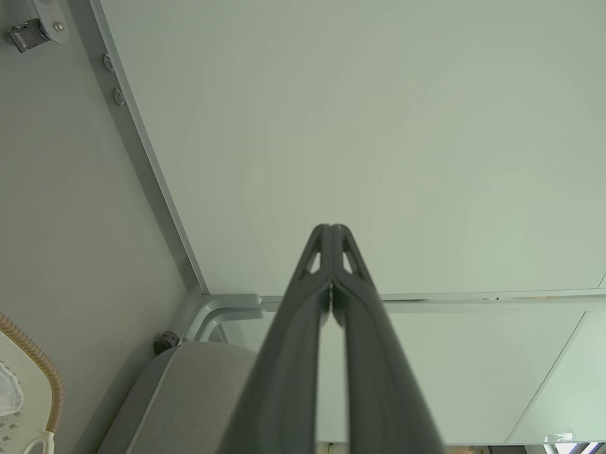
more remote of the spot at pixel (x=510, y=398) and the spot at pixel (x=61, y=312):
the spot at pixel (x=510, y=398)
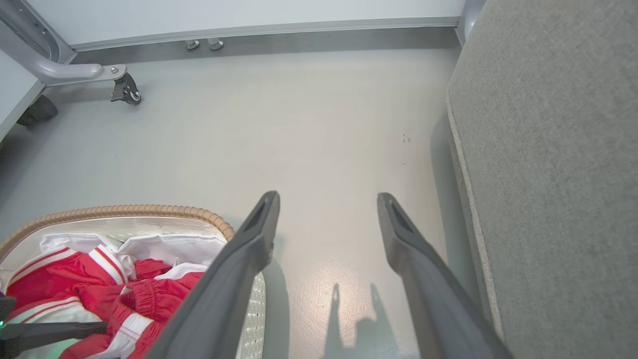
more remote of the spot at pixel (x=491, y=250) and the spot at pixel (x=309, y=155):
the spot at pixel (x=309, y=155)
